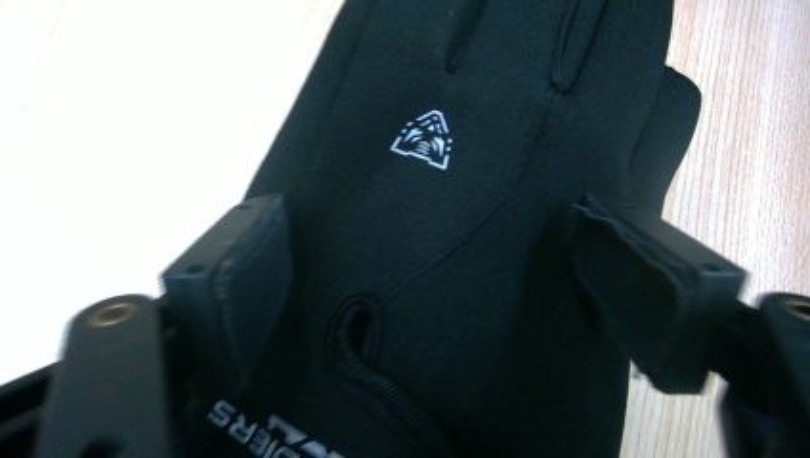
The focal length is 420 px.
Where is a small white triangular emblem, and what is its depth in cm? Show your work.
Location: (423, 142)
Edges: (404, 127), (452, 144)
Apparent size = √((452 − 404)² + (144 − 127)²) = 51 px
True size ≈ 1.3 cm
Distance = focal length × true size ÷ apparent size = 420 × 1.3 ÷ 51 = 10.7 cm
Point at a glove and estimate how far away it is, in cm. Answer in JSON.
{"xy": [484, 109], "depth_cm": 10.5}
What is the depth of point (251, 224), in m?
0.081
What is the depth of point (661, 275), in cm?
6.9
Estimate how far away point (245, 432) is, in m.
0.083
